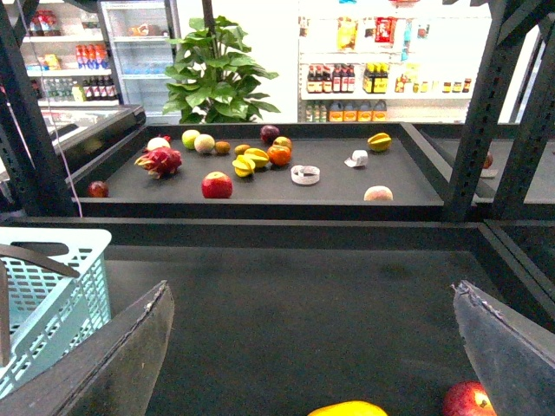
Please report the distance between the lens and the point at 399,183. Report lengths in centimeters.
113.9 centimeters
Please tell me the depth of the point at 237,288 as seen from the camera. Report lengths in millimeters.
737 millimeters
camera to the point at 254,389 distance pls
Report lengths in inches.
21.5 inches
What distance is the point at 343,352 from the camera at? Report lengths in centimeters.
60.0 centimeters
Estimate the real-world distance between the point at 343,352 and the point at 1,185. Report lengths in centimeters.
91.0 centimeters
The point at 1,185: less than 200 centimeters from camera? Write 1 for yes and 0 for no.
1
